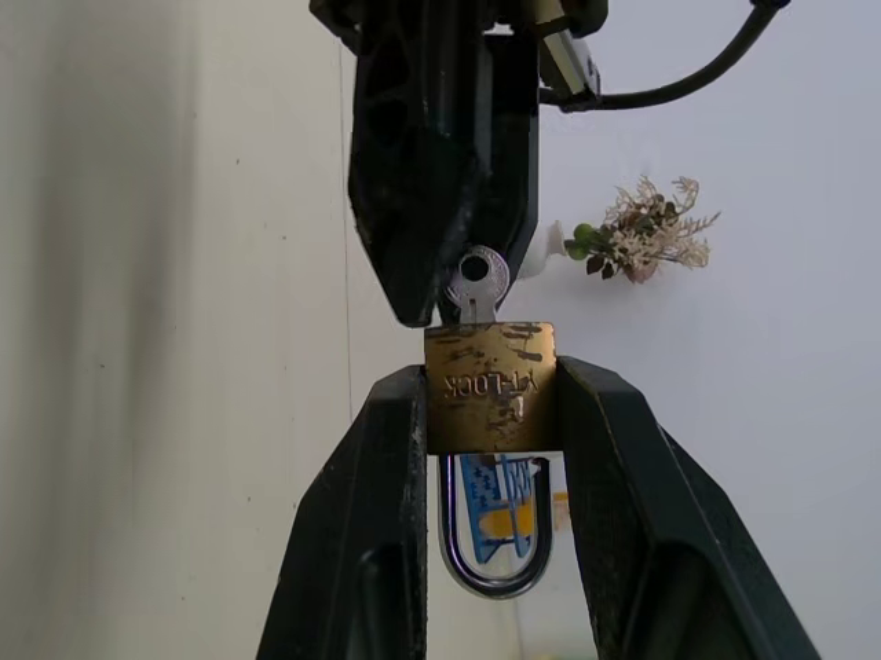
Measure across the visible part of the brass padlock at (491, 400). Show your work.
Real span ≈ 2.3 cm
Edge pixels: (490, 323), (493, 452)
Apparent span = √((493 - 490)² + (452 - 323)²) = 129 px
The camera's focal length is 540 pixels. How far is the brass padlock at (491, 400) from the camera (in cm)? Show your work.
Distance = focal length × real span / apparent span = 540 × 2.3 / 129 = 9.6 cm
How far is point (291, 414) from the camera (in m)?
0.274
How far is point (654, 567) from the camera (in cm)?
6.0
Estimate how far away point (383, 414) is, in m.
0.080
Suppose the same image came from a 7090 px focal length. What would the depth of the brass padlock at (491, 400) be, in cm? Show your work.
Distance = focal length × real span / apparent span = 7090 × 2.3 / 129 = 126.4 cm
